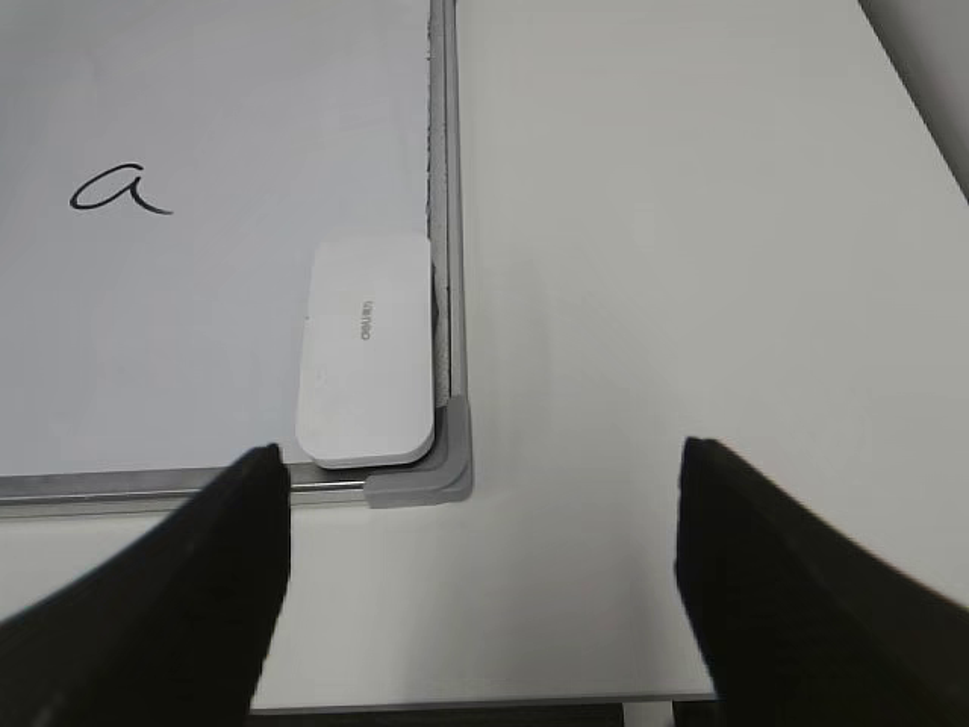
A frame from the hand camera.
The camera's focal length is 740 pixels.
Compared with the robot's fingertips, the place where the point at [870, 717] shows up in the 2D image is lower.
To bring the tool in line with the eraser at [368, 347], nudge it left.
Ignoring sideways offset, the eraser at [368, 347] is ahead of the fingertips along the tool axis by 220 millimetres.
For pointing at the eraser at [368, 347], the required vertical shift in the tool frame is down.
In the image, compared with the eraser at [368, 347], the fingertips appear lower.
